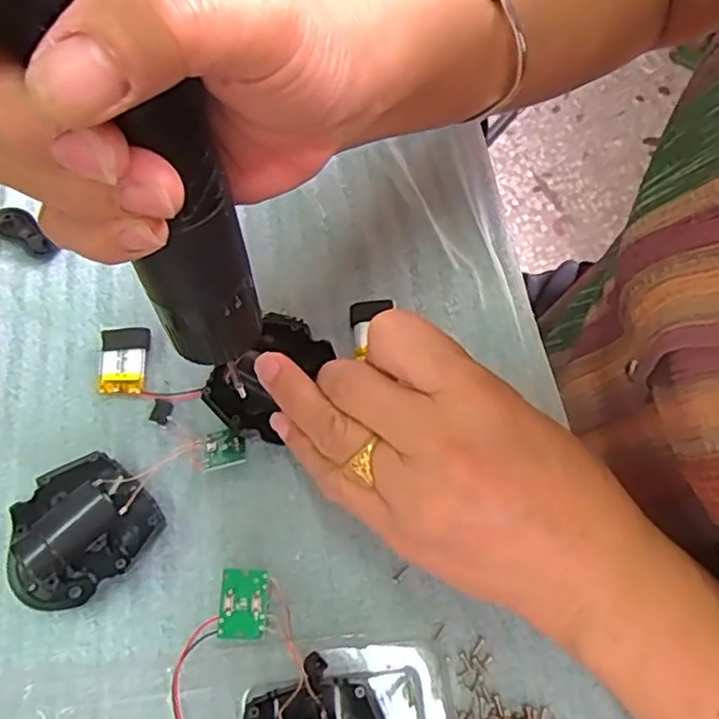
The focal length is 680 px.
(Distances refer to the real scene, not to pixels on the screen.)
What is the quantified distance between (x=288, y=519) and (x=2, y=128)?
0.620 ft

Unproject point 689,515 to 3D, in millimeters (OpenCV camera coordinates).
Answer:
(132, 62, 269)

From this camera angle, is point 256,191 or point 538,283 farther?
point 538,283

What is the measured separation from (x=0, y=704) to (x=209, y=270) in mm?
189

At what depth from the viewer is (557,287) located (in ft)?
1.613

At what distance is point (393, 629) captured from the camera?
26.9cm

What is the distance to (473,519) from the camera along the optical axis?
22.4 cm

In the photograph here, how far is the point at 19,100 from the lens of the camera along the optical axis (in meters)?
0.144

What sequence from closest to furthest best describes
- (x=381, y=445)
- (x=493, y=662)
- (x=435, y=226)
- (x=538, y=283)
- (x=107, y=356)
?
1. (x=381, y=445)
2. (x=493, y=662)
3. (x=107, y=356)
4. (x=435, y=226)
5. (x=538, y=283)

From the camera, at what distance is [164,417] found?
300 millimetres

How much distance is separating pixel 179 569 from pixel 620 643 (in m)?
0.170

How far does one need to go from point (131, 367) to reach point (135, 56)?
0.637ft

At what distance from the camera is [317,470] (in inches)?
10.07

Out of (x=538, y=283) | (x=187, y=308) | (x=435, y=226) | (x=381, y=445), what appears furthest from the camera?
(x=538, y=283)

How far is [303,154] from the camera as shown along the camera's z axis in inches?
8.40

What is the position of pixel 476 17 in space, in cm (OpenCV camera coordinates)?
(4.2, -12.4, 24.4)

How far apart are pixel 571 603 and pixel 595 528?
2.7 cm

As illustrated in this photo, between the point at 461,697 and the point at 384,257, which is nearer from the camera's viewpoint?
the point at 461,697

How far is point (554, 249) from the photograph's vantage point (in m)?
1.180

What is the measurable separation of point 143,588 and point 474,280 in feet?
0.670

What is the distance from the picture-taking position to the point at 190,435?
30.0cm

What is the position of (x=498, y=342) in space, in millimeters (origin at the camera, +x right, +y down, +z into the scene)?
(65, -8, 318)
